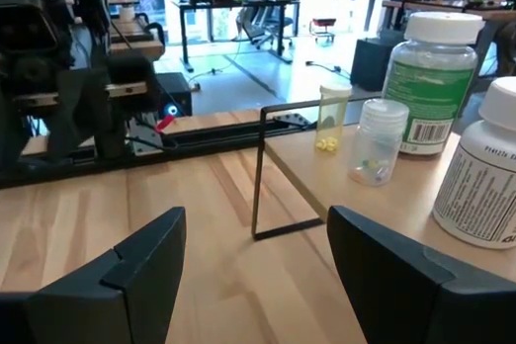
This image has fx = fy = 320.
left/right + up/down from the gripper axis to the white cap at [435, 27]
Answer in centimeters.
Right 14.1cm / up 7.1cm
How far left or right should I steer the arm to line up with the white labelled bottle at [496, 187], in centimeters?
Right 13.2cm
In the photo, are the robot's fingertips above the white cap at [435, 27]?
No
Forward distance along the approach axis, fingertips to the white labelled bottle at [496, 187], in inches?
2.5in
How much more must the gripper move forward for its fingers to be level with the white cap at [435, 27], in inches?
6.5in
